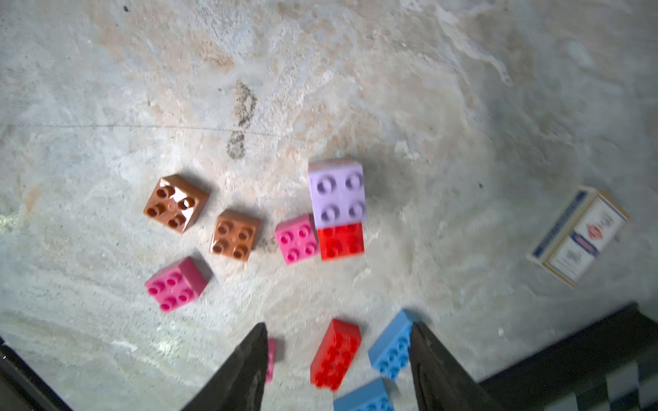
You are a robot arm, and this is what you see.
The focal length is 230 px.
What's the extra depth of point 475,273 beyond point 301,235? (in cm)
Approximately 5.6 cm.
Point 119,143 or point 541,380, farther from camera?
Point 541,380.
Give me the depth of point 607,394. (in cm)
Approximately 30.0 cm.
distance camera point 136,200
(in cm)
Approximately 19.1 cm.
